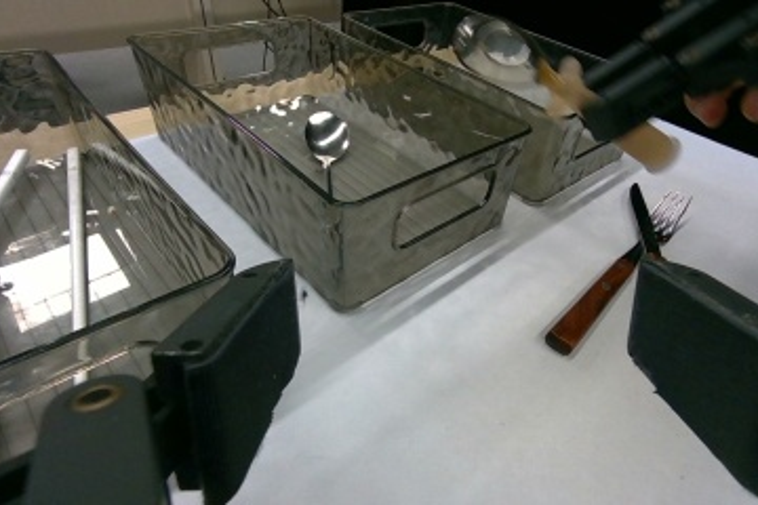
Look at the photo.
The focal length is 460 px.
- How broad is the spoon located at (325, 127), in millimeters?
- ~33 millimeters
- how far away is the fork from the camera in this shot
(Unit: millimeters)
- ~251 millimeters
- Distance between the fork located at (565, 337) and the spoon located at (325, 127) please
(Unit: millimeters)
- ~243 millimeters
- What is the distance between the camera and the spoon located at (325, 127), in millimeters?
- ~363 millimeters
